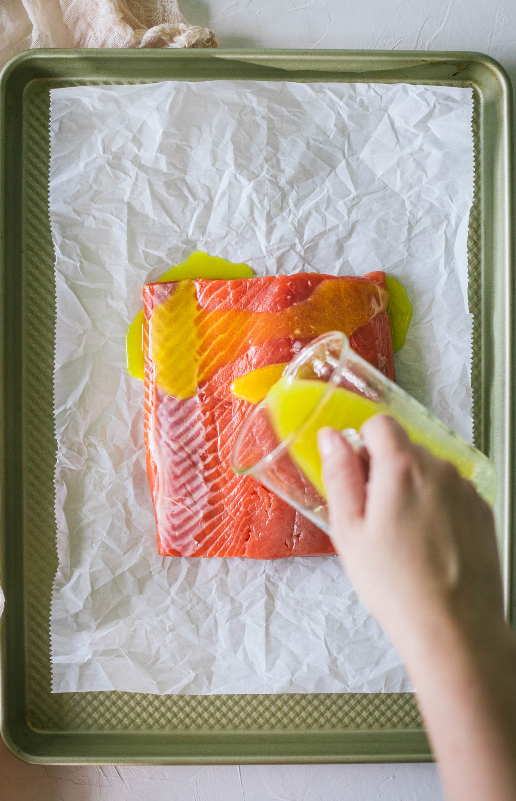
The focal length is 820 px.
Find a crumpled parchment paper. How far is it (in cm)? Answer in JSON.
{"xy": [261, 220], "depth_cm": 52.4}
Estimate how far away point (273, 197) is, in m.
0.52
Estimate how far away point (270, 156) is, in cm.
52.2
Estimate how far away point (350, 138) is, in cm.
52.3
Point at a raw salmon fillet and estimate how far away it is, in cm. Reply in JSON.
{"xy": [217, 414], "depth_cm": 50.1}
